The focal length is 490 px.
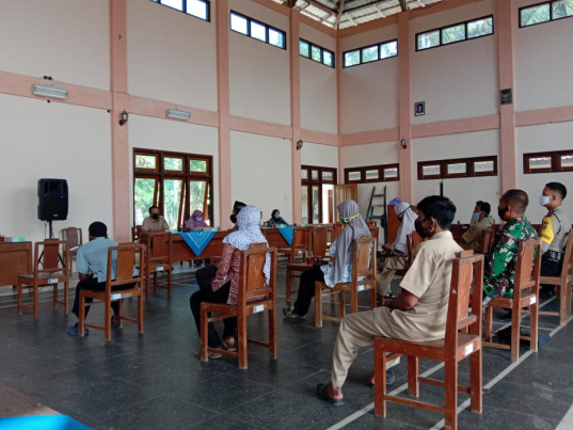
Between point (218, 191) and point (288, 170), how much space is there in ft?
8.14

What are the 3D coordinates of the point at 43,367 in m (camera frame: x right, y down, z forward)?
(-1.70, 1.06, 3.42)

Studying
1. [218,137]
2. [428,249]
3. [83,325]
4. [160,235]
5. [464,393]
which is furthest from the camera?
[218,137]

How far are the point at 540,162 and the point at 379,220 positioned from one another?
4.13m

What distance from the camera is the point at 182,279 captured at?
7906 millimetres

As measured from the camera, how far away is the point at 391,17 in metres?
13.0

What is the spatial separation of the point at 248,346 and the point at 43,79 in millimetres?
6381

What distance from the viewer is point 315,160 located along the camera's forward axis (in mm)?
13481

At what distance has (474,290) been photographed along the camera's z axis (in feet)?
8.79

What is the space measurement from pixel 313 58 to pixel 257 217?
10726 mm

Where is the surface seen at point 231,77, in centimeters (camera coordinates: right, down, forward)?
(-127, -314, 1113)

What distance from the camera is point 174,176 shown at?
33.1 feet

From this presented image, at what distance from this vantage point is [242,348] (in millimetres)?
3343

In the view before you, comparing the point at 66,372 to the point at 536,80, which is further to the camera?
the point at 536,80

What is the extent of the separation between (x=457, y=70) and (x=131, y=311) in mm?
10084

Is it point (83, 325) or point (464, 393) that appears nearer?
point (464, 393)

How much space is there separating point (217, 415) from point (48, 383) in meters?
1.25

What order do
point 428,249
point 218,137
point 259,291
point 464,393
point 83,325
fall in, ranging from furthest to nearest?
point 218,137 → point 83,325 → point 259,291 → point 464,393 → point 428,249

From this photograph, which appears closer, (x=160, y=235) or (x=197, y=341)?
(x=197, y=341)

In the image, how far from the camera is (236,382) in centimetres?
306

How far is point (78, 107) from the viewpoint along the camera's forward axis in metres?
8.43

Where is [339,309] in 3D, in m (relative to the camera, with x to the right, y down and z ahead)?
(0.51, 0.91, 4.74)

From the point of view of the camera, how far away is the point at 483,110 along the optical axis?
11724 millimetres
